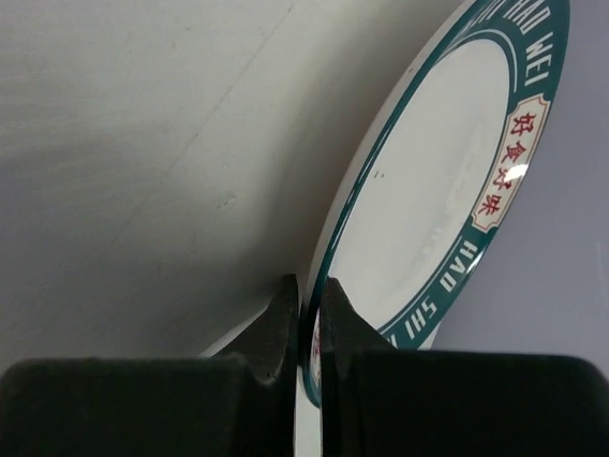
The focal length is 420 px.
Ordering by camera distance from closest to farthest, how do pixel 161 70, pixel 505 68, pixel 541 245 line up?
pixel 161 70, pixel 505 68, pixel 541 245

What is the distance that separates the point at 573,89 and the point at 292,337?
303 millimetres

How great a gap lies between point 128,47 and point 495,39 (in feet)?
0.506

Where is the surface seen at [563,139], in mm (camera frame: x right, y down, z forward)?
(195, -66, 310)

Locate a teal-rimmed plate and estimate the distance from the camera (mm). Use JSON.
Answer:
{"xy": [433, 197], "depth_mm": 214}

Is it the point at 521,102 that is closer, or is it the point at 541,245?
the point at 521,102

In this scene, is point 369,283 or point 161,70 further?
point 369,283

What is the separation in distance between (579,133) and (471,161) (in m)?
0.136

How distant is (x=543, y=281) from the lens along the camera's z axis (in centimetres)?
36.8

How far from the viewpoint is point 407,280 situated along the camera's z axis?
24.1 cm

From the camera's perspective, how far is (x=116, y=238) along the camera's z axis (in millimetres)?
89

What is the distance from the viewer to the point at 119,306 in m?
0.098

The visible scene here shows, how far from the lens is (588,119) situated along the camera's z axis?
0.967ft

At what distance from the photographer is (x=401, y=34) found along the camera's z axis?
0.437 ft

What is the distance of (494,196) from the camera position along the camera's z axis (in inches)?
9.91

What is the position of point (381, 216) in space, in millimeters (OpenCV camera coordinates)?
(32, -5, 175)

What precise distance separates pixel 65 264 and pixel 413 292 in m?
0.201

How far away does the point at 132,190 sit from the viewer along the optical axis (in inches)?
3.42
